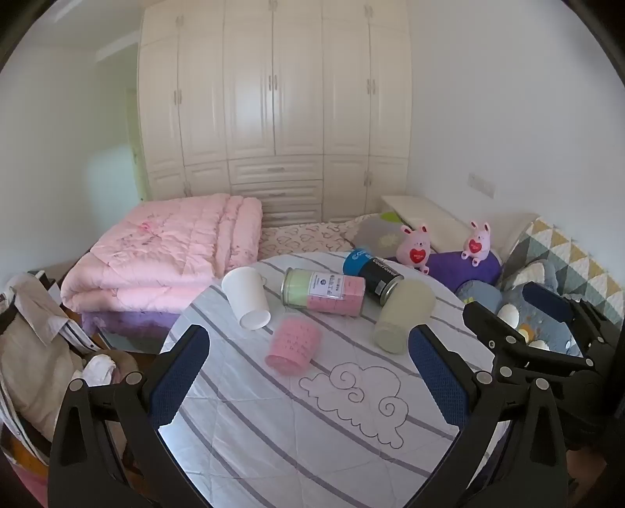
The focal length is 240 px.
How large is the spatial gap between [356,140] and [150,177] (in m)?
1.81

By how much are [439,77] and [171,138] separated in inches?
84.93

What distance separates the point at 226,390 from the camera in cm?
26.9

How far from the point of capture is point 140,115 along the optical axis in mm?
1415

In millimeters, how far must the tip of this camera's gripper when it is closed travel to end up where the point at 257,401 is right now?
204

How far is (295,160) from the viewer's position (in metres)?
1.85

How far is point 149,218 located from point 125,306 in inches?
24.50

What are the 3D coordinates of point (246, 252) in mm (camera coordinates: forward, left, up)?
(1047, 268, 23)

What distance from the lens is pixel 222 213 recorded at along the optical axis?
50.38 inches

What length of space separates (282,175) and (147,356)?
5.392ft

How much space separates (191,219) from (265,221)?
0.95m

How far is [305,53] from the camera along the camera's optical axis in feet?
4.52

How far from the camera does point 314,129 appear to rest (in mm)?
1736

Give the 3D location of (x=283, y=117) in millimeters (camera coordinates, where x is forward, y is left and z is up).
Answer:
(1658, 182, 1096)

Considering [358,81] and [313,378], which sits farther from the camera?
[358,81]

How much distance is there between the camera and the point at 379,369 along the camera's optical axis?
29.9cm

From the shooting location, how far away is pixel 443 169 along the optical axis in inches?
56.97

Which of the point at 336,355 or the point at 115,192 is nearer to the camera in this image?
the point at 336,355

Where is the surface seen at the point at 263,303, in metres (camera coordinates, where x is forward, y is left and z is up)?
(0.358, 0.066, -0.070)

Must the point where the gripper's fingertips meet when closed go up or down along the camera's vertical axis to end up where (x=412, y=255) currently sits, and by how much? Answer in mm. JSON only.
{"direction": "up", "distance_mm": 41}

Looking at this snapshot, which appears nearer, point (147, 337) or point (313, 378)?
point (313, 378)

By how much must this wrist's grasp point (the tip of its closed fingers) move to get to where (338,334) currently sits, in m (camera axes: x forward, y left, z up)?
(0.228, -0.049, -0.085)

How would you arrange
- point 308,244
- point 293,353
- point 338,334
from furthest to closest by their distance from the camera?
point 308,244
point 338,334
point 293,353

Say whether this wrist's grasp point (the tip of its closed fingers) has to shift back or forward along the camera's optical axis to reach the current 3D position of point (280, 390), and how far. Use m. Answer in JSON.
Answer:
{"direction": "forward", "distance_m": 0.146}

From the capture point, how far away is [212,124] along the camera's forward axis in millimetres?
1604

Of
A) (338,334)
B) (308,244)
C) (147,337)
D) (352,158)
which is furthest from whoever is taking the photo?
(352,158)

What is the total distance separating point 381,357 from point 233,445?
23.2cm
